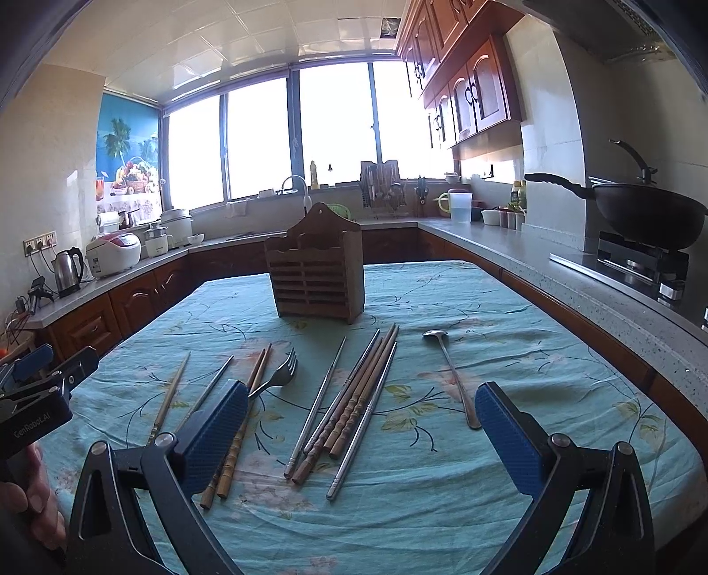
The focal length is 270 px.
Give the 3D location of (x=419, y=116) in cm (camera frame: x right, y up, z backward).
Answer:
(47.9, 149.3, -177.2)

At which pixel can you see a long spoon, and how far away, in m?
(452,372), 0.266 m

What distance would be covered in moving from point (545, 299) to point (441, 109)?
1590 millimetres

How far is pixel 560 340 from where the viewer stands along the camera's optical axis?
0.935ft

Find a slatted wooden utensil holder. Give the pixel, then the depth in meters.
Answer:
[317, 274], 0.393 meters

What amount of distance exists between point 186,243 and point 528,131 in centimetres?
203.6

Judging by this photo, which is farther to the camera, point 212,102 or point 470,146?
point 212,102

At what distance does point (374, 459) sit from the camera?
0.176 meters

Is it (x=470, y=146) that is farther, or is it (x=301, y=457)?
(x=470, y=146)

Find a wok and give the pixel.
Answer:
(651, 212)

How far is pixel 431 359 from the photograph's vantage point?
0.963ft

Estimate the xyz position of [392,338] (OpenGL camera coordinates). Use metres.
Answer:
(0.042, -0.045, -0.340)

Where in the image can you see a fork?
(279, 376)

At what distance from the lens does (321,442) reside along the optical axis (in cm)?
18.9

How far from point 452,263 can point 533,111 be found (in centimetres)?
66.4

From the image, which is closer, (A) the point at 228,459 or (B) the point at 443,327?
(A) the point at 228,459

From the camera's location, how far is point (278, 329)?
1.307ft

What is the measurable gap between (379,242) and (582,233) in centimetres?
102.0

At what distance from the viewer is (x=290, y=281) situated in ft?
1.365

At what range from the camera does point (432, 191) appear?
175.6cm

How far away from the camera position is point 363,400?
23.5 cm
